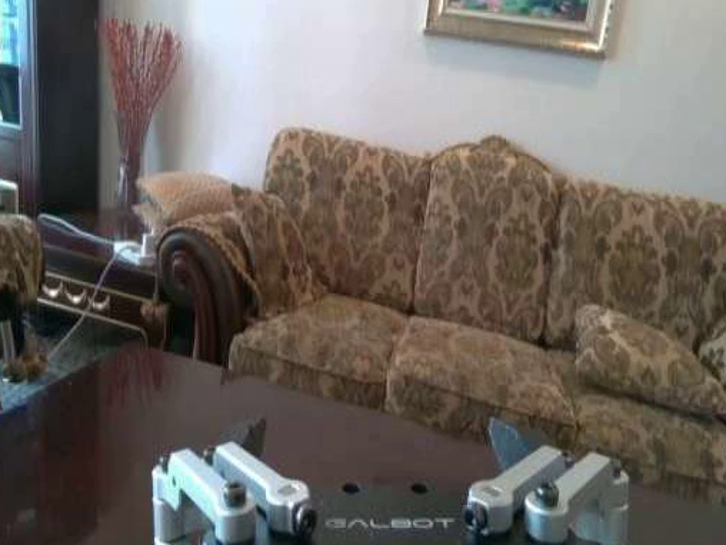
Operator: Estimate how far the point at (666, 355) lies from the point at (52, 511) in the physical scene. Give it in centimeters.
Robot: Looks like 167.2 centimeters.
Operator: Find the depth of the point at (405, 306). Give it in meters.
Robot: 2.016 meters.
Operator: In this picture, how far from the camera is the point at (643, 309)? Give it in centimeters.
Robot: Its depth is about 181.9 centimeters.
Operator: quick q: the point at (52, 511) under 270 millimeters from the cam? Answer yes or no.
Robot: No
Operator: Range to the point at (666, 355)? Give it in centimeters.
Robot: I'd say 151.4 centimeters.
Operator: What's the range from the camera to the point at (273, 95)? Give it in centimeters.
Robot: Approximately 242.0 centimeters.
